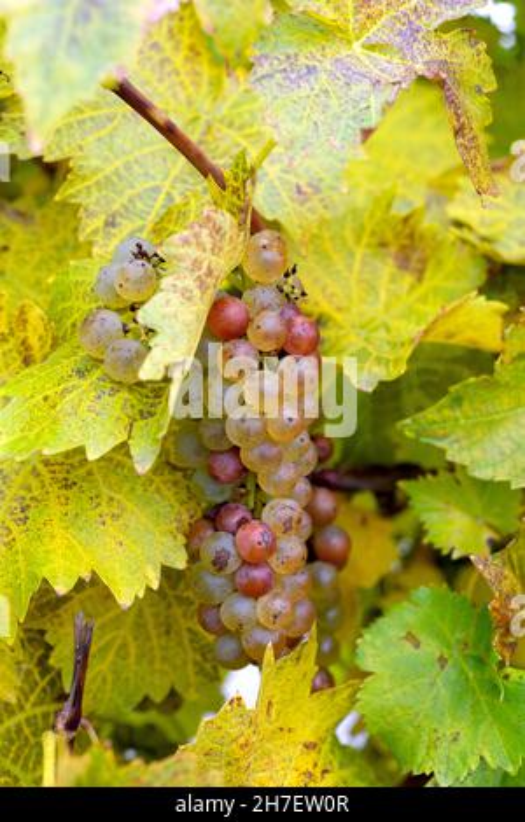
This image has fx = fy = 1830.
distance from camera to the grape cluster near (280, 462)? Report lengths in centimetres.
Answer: About 57.4 cm.
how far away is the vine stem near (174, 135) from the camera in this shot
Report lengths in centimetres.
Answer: It's about 55.0 cm away.
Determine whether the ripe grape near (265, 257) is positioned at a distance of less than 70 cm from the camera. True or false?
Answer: True
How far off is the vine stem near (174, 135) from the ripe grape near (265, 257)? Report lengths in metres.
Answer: That's roughly 0.046 m.
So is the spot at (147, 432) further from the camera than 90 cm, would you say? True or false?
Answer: False
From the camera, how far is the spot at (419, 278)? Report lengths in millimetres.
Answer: It's roughly 651 mm from the lens.
